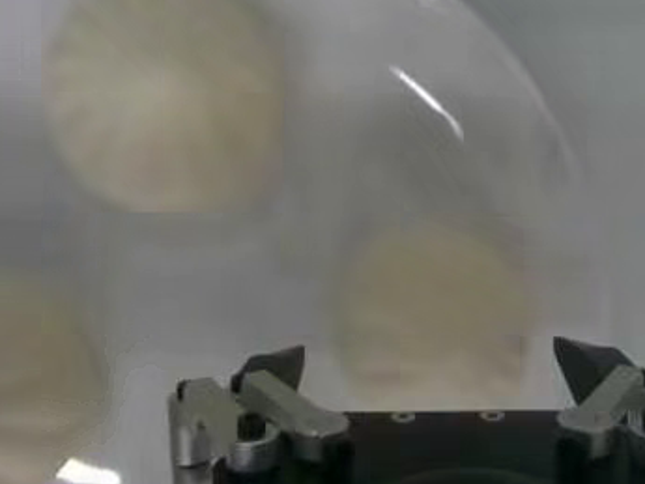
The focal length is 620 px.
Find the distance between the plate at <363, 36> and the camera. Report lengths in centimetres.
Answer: 23.6 centimetres
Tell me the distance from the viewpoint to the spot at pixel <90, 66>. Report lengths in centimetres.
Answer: 22.6 centimetres
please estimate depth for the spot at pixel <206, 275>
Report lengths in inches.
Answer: 9.4 inches
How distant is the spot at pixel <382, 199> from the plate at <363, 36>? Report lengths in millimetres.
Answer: 64 millimetres
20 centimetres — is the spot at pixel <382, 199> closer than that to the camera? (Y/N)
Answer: N
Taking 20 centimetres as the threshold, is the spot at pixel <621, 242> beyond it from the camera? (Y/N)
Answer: Y
